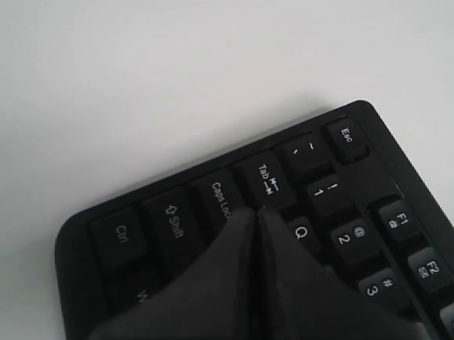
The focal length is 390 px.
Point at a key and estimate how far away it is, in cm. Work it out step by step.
Pixel: (118, 233)
Endpoints: (110, 215), (128, 262)
Apparent span = √((128 − 110)² + (262 − 215)²) = 50 px
Actual span ≈ 1.9 cm
Depth = focal length × actual span / apparent span = 390 × 1.9 / 50 = 14.8 cm
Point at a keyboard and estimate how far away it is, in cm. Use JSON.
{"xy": [353, 200], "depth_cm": 14.9}
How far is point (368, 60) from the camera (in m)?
0.202
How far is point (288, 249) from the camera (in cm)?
8.8
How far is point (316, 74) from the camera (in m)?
0.197
